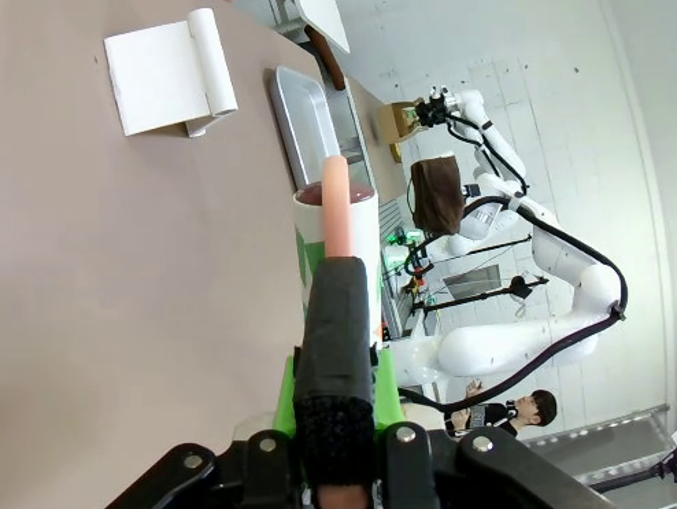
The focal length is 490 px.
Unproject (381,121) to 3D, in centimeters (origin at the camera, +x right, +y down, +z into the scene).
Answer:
(26.7, -81.8, 296.4)

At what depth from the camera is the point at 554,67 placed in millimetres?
3734

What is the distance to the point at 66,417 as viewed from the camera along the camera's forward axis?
29.7 centimetres

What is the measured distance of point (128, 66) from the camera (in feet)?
1.396

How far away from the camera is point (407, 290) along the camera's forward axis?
259.3 cm

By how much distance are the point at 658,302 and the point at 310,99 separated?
3925 mm

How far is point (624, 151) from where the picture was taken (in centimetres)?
363.3

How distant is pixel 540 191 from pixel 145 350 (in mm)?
4094

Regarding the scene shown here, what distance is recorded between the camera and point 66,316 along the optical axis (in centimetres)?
32.1

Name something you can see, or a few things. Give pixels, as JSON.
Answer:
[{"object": "pink-handled lint roller", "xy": [335, 225]}]

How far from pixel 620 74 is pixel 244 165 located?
4.044m

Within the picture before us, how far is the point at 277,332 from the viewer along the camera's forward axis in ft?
2.170

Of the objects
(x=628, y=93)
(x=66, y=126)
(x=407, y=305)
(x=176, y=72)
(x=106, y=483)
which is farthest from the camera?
(x=628, y=93)

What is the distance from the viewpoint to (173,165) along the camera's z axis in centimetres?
50.3

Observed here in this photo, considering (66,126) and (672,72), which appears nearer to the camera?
(66,126)

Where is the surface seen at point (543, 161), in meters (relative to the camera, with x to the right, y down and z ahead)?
(1.745, -0.793, 3.926)

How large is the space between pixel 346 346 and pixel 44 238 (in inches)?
11.38

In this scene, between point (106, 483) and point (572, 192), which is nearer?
point (106, 483)
